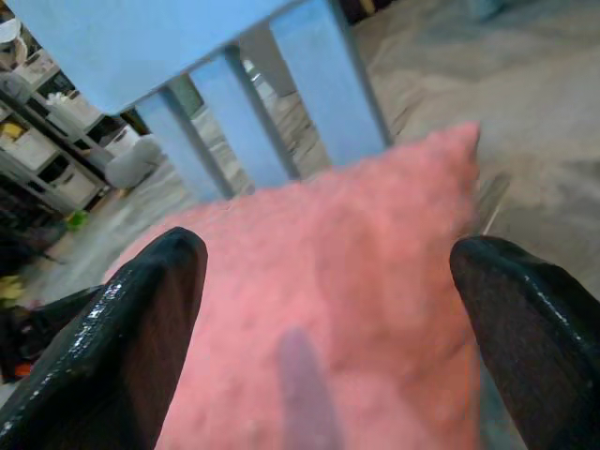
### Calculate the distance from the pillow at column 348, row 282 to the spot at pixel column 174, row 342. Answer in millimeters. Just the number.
102

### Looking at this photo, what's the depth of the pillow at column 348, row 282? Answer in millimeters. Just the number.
171

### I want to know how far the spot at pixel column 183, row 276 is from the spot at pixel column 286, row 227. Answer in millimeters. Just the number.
159

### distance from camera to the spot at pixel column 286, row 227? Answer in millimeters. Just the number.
243

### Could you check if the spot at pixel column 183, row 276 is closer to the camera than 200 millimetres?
yep

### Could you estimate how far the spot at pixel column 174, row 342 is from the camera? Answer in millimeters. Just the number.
82

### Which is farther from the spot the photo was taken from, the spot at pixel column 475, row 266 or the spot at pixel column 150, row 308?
spot at pixel column 475, row 266

